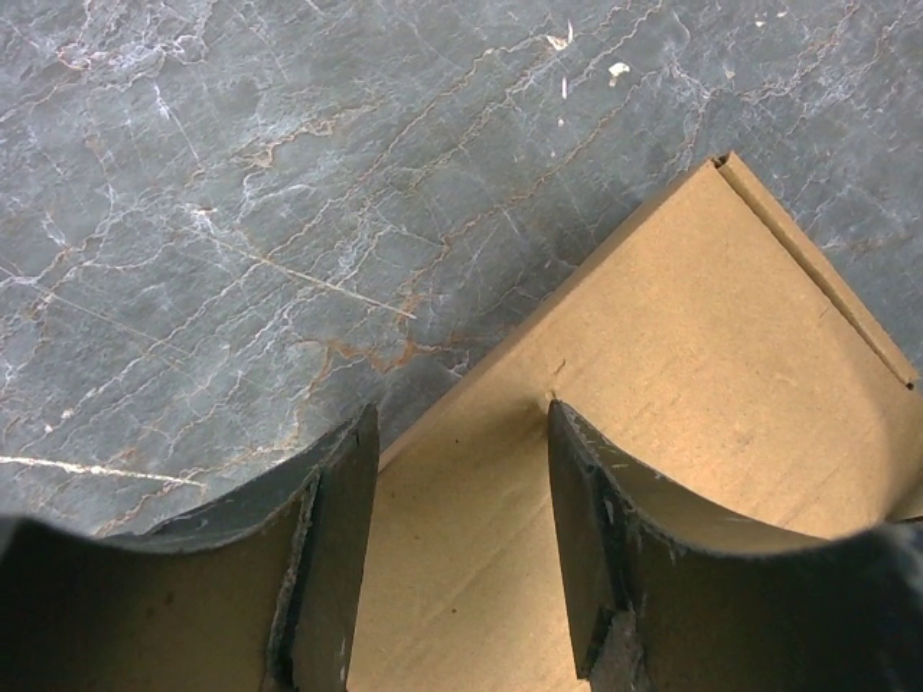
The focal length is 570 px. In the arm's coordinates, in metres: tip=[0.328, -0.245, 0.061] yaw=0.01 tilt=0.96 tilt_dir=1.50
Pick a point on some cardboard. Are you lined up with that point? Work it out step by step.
Cardboard: at (710, 342)
Going straight down, the gripper lands at: (461, 421)
Offset right in the picture ≈ 0.070 m
Offset up in the picture ≈ 0.021 m
Picture right, in the arm's axes = (cos(yaw), sin(yaw)) = (cos(0.01), sin(0.01)) = (1.000, 0.010)
Picture up, in the arm's axes = (-sin(yaw), cos(yaw)) = (-0.010, 1.000)
Move = offset right × picture right + offset up × picture up = 0.070 × (1.000, 0.010) + 0.021 × (-0.010, 1.000) = (0.070, 0.022) m
Goal = tip + move = (0.328, -0.245) + (0.070, 0.022) = (0.398, -0.223) m
Distance to move = √(0.070² + 0.022²) = 0.073 m
Lined up (within 0.02 m)? 0.073 ≥ 0.02, so no
